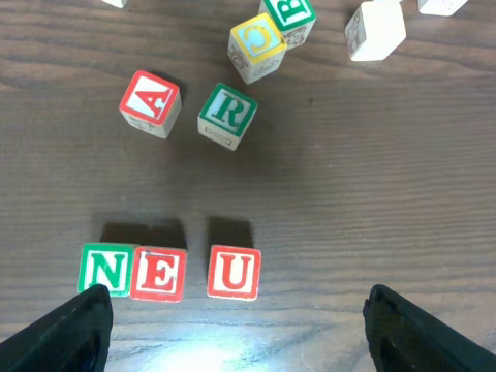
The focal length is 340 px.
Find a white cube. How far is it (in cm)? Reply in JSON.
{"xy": [374, 27], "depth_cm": 23.3}
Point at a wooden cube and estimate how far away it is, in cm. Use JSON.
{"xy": [235, 268], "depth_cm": 20.2}
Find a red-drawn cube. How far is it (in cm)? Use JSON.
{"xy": [161, 262], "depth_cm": 19.9}
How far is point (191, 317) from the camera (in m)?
0.22
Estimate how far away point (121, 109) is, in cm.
20.9
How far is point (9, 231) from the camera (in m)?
0.22
